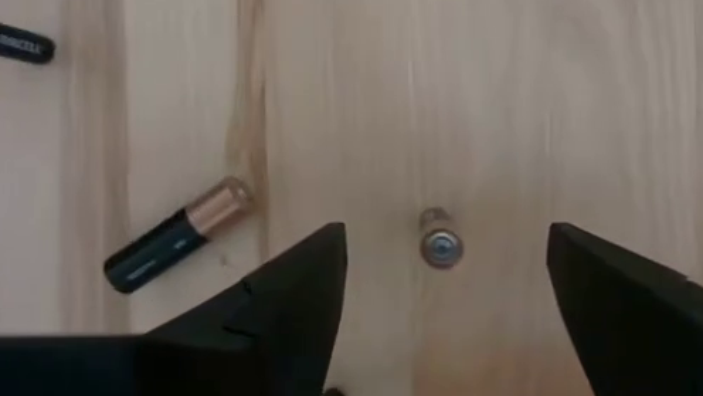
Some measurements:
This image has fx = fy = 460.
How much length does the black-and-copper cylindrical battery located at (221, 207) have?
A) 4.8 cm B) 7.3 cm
A
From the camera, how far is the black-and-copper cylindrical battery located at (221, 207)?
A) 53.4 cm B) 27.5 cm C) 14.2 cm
C
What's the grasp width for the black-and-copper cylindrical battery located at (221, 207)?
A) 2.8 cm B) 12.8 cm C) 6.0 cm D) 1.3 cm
D
